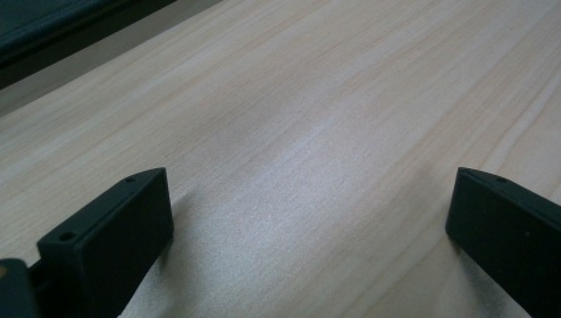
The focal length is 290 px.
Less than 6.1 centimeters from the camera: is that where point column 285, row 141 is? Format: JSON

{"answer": false}

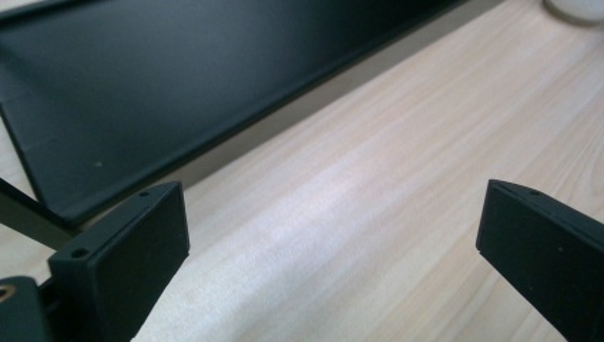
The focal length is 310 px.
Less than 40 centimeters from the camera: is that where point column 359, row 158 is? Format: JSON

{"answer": true}

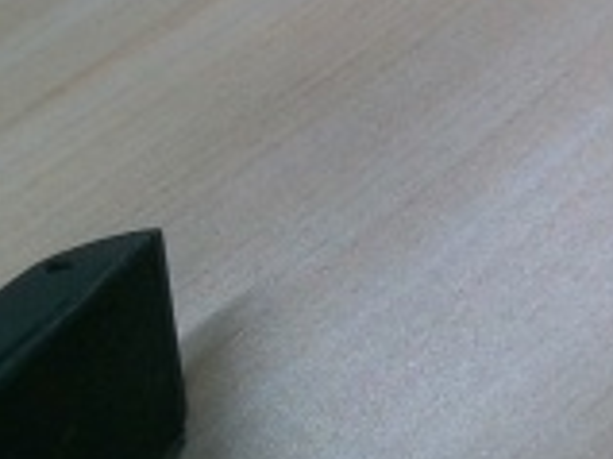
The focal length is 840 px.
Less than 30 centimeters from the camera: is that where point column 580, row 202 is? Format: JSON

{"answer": true}

